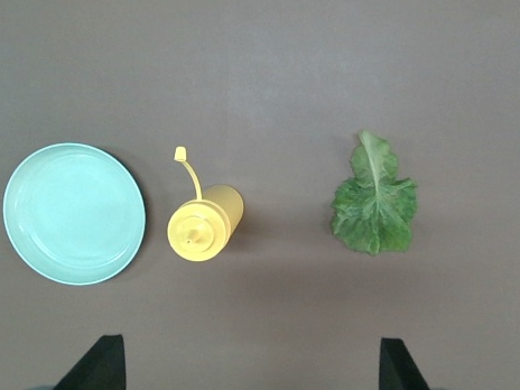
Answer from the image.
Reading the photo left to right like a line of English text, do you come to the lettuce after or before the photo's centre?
After
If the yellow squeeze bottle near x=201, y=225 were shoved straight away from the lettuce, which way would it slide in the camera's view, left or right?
Left
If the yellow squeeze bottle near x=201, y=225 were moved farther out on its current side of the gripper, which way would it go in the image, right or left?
Left
